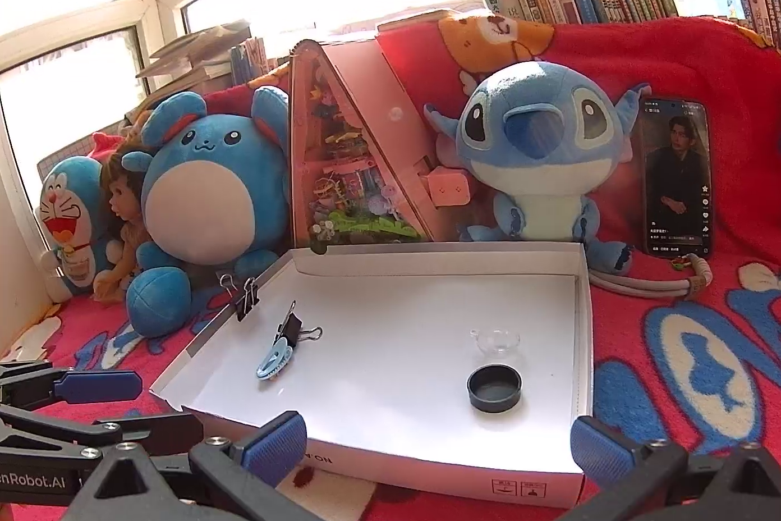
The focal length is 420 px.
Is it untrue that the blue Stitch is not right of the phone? no
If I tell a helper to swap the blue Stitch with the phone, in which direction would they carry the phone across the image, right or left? left
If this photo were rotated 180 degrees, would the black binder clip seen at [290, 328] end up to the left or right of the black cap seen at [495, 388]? right
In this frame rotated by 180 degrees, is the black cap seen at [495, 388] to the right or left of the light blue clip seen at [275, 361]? left
